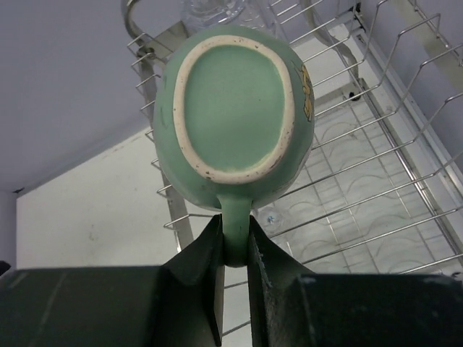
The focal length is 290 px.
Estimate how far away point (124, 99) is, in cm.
71.8
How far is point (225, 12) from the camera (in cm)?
22.0
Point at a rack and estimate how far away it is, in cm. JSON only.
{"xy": [373, 202], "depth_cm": 48.7}
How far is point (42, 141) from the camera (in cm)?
77.1
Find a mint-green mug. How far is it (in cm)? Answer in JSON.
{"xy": [234, 123], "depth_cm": 9.9}
